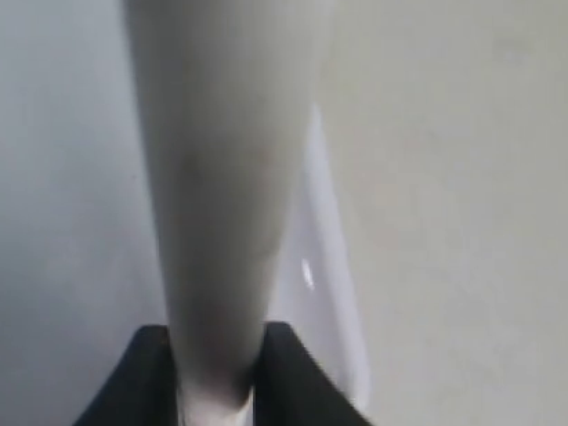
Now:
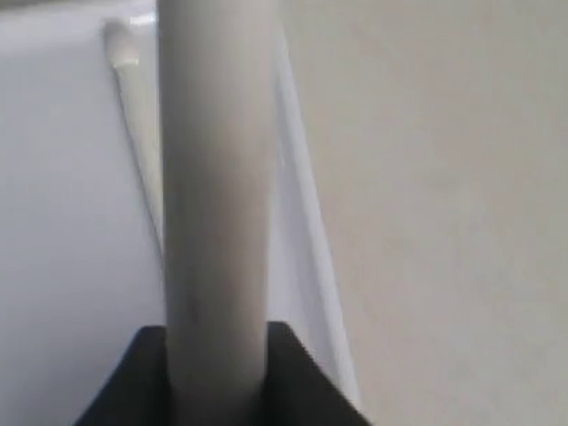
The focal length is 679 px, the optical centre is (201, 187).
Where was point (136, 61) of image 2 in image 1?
out of view
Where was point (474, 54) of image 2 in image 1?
out of view
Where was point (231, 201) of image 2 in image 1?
moved
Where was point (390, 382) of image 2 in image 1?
[366, 321]
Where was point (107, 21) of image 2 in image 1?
out of view
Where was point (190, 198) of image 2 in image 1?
moved
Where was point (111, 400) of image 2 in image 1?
on the gripper
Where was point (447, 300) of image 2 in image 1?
[456, 218]
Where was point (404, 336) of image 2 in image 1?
[394, 263]
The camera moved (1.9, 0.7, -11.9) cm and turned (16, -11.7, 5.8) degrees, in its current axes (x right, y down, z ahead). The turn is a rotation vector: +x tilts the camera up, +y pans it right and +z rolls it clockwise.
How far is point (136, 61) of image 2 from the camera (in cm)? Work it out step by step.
Match in image 1: out of view, so can't triangulate
Depth ≈ 32.2 cm
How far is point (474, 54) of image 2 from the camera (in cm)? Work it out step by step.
Match in image 1: out of view, so can't triangulate
Depth ≈ 32.9 cm
